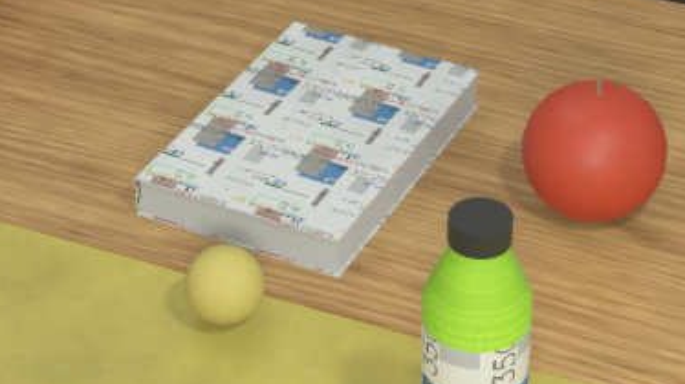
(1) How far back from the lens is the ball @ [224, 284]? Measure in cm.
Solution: 103.6cm
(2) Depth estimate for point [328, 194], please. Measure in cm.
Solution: 111.2cm
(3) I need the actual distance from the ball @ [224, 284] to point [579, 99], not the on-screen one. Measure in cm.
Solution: 22.7cm
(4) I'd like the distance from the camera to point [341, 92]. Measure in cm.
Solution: 119.6cm
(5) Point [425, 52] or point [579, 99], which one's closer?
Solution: Point [579, 99]
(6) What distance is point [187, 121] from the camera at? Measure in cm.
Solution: 121.9cm
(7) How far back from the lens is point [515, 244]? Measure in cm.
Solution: 111.7cm
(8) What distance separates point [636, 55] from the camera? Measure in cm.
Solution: 127.5cm
